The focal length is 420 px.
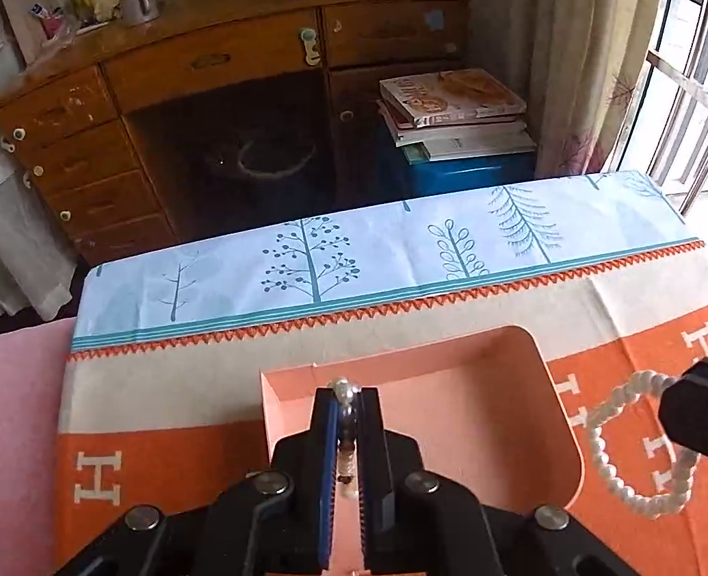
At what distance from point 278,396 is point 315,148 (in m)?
1.019

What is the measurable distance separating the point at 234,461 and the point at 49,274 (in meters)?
1.187

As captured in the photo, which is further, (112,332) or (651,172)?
(651,172)

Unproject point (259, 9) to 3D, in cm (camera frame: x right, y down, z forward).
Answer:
(-19.3, -57.1, 71.4)

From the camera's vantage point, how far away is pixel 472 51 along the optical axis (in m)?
0.866

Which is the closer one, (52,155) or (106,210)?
(52,155)

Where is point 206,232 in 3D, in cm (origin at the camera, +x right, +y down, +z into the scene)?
(-45.5, -17.1, 124.2)

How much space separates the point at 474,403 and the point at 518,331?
0.059 meters

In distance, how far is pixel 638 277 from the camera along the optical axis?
33.1 centimetres

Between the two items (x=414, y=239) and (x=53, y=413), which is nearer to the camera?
(x=414, y=239)

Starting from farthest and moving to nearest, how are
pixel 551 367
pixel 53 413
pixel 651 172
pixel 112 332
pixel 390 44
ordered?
pixel 390 44 > pixel 651 172 > pixel 53 413 > pixel 112 332 > pixel 551 367

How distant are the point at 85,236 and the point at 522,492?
1259 mm

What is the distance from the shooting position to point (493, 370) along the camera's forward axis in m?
0.289

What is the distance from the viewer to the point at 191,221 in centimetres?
121.6

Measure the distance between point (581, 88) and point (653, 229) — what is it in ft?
0.949

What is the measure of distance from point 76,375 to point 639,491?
45.9 centimetres

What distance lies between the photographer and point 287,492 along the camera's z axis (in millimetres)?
77

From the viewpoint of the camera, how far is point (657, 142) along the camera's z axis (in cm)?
65.7

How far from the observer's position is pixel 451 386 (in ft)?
0.943

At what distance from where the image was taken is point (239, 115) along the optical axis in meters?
1.188

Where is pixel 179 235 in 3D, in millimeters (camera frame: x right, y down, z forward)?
(-510, -154, 1152)

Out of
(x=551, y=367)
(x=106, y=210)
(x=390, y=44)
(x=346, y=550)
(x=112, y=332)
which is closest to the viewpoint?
(x=346, y=550)

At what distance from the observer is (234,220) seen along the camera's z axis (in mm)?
1233
